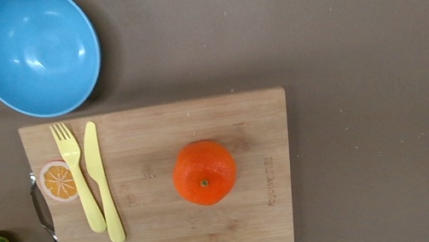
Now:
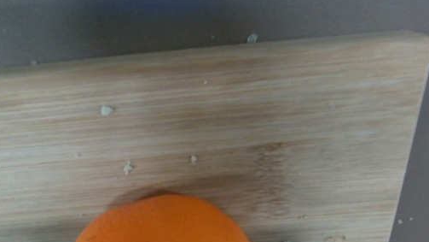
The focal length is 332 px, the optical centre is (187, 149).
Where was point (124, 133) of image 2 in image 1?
[193, 121]
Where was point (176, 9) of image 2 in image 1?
[208, 84]
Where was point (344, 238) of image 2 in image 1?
[271, 158]
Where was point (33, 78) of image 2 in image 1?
[167, 105]
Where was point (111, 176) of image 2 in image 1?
[188, 136]
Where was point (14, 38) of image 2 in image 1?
[159, 94]
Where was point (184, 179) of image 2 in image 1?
[212, 136]
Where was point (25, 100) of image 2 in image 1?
[164, 112]
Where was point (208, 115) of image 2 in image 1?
[219, 114]
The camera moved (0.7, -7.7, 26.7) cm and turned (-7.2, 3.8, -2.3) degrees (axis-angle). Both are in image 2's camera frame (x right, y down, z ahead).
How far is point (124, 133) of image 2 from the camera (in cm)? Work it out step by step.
Same point in image 1: (193, 121)
Lens distortion: small
With the camera's turn undone = (193, 121) rotated by (7.2, -3.8, 2.3) degrees = (173, 78)
Disparity in y = 78 - 133 = -55 px
Pixels from centre = 78 - 149 = -71 px
Depth = (focal length * move down - pixels from centre * move ahead) / disparity = (332 * (-7.7) - (-71) * 26.7) / (-55) = (-2556.4 - (-1895.7)) / (-55) = -660.7 / (-55) = 12.0 cm
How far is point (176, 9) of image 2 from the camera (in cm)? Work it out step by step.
Same point in image 1: (208, 84)
Lens distortion: small
With the camera's turn undone = (208, 84) rotated by (7.2, -3.8, 2.3) degrees = (190, 40)
Disparity in y = 40 - 9 = 31 px
Pixels from centre = 40 - 149 = -109 px
Depth = (focal length * move down - pixels from centre * move ahead) / disparity = (332 * (-7.7) - (-109) * 26.7) / 31 = (-2556.4 - (-2910.3)) / 31 = 353.9 / 31 = 11.4 cm
